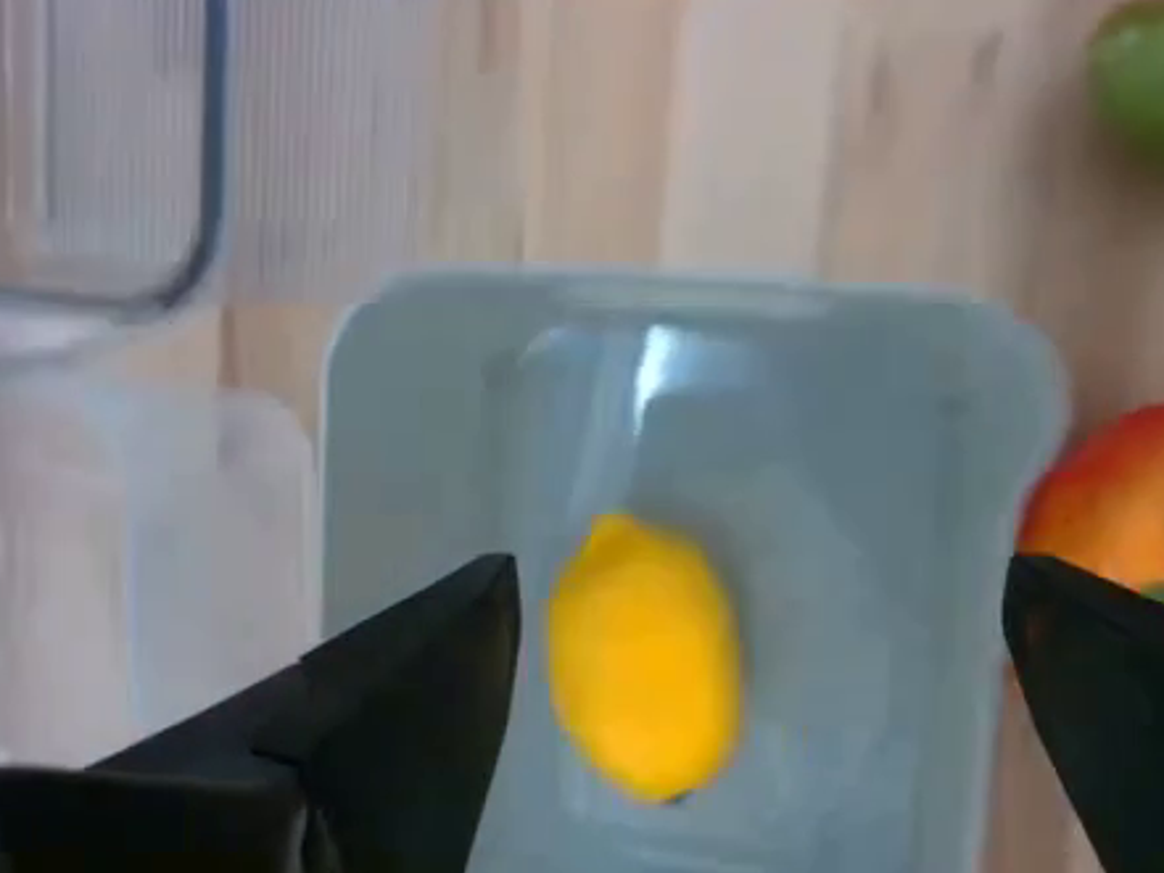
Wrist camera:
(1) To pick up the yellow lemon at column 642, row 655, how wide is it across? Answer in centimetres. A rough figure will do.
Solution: 5
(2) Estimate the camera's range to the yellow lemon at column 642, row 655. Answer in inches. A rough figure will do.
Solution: 8
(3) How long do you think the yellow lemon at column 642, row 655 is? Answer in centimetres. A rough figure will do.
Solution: 7
